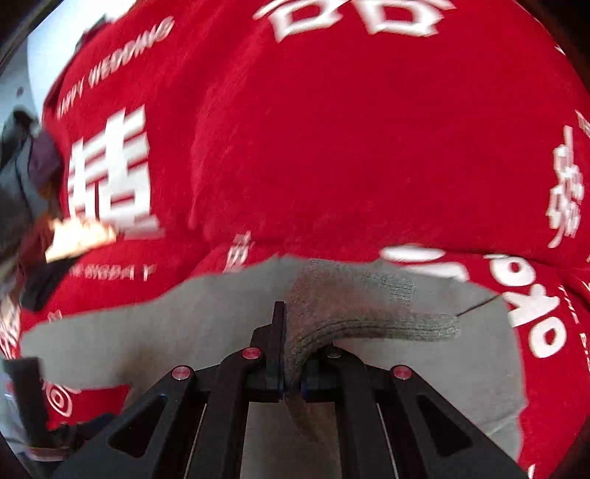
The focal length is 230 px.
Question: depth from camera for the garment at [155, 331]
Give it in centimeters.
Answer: 22.8

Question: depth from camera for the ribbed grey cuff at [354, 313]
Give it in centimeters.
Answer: 8.7

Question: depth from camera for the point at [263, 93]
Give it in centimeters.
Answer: 20.3

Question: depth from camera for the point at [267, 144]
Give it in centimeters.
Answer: 22.7

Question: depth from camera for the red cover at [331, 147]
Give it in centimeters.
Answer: 21.1

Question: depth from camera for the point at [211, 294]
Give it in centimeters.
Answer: 26.0

